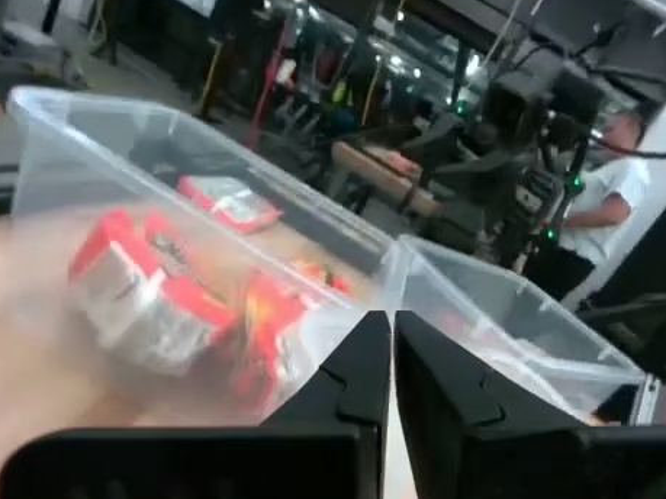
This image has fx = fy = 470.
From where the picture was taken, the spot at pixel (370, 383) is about 0.069 metres away.
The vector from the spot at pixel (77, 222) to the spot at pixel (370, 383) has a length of 0.274 metres.
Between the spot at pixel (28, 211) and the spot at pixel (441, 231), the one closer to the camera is the spot at pixel (28, 211).
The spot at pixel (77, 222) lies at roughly 0.288 metres from the camera.
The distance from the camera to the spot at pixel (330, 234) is 0.448 metres.
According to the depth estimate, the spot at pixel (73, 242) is 0.296 metres from the camera.
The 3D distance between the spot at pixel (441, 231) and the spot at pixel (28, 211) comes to 0.375 metres.
